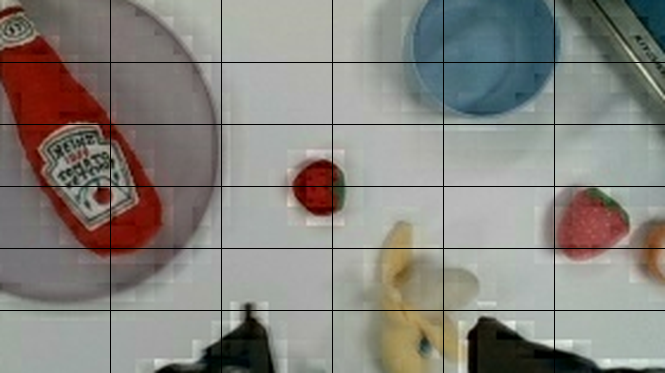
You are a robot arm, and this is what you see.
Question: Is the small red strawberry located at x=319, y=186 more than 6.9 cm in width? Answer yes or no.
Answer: No.

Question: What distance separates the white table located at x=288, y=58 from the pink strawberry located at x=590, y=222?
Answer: ~27.2 cm.

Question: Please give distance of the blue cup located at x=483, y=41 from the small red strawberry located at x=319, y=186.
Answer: ~17.5 cm.

